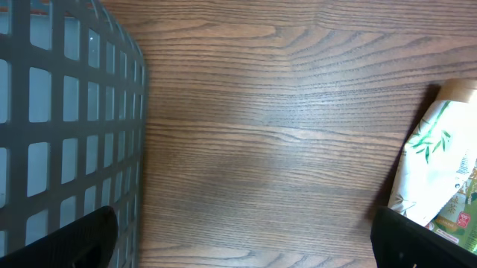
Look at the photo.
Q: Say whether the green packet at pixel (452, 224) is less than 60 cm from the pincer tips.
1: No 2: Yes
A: 2
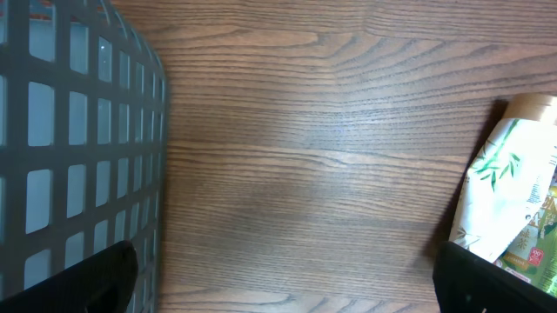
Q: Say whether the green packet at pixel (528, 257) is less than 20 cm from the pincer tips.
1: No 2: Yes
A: 1
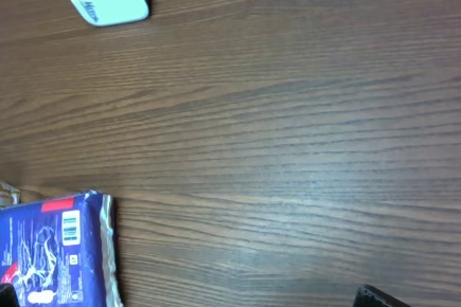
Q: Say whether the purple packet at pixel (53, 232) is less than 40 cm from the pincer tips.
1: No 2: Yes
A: 2
